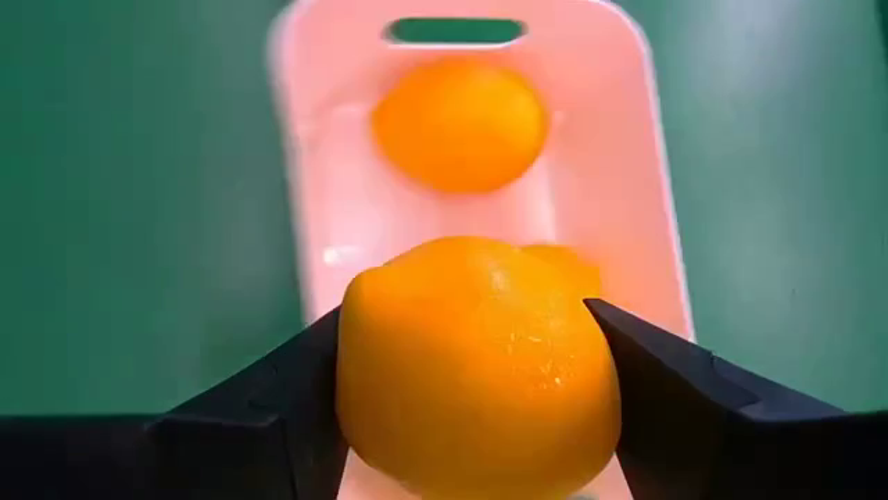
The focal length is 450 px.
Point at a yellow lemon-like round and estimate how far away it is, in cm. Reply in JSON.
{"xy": [477, 368], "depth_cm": 7.3}
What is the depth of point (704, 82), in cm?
28.2
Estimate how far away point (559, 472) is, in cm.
7.5
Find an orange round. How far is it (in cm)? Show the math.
Location: (458, 124)
Endpoints: (397, 80), (528, 167)
Apparent size = √((528 − 397)² + (167 − 80)²) = 157 px
Actual size ≈ 6.9 cm
Depth = focal length × actual size / apparent size = 450 × 6.9 / 157 = 19.8 cm
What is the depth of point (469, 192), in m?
0.21
